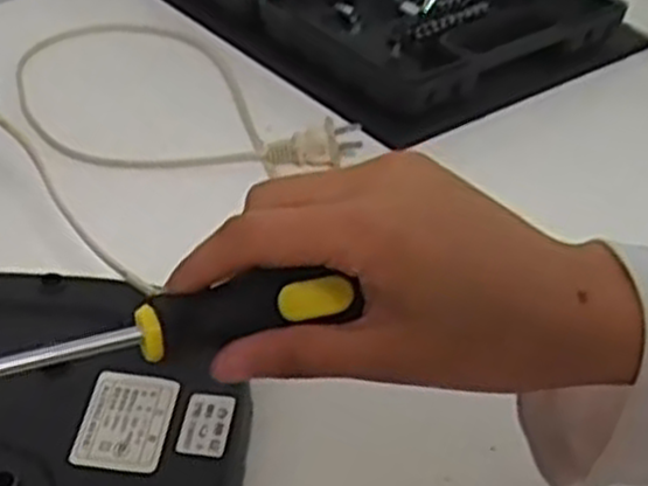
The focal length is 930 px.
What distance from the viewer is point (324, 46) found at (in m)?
0.615

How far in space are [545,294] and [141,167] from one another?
1.064ft

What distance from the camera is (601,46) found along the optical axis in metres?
0.661

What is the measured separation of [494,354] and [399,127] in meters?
0.306

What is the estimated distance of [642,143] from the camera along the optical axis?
2.130ft

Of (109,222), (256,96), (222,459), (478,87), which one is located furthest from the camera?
(256,96)

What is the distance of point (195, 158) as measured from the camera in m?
0.555

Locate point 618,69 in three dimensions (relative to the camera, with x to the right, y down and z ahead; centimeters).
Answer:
(20.2, -11.9, 65.8)

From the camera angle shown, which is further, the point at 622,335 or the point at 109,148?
the point at 109,148

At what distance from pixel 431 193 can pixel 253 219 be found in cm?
5.5

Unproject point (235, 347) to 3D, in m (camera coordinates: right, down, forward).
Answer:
(-0.028, 0.033, 0.291)

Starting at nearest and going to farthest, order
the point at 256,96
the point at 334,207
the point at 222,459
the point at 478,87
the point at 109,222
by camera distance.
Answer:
the point at 334,207 < the point at 222,459 < the point at 109,222 < the point at 478,87 < the point at 256,96

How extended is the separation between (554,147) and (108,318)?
0.342 metres

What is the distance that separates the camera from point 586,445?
0.369 metres

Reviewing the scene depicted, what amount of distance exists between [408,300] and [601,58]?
1.446 feet

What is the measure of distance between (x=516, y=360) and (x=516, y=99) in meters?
0.355

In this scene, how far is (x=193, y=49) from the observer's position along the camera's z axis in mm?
685

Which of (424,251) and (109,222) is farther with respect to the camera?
(109,222)

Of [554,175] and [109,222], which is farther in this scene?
[554,175]

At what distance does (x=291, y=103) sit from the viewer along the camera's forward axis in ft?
2.119

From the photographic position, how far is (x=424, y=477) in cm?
38.3

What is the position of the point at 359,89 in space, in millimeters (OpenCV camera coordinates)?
(22, -99, 603)

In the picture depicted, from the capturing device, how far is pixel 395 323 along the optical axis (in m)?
0.283
